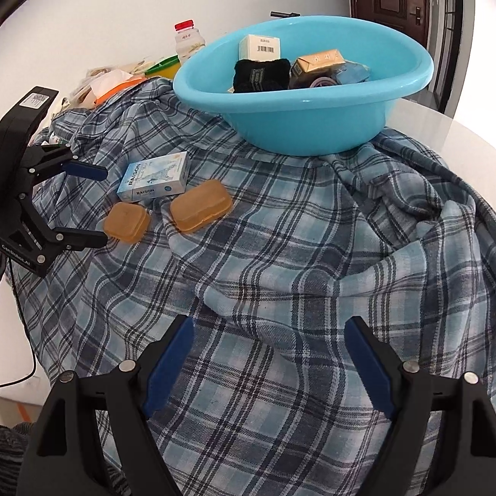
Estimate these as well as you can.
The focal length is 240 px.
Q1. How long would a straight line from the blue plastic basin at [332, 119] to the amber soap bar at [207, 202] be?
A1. approximately 5.5 inches

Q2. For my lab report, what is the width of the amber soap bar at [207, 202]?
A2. approximately 2.3 inches

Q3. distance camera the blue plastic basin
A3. approximately 7.0 inches

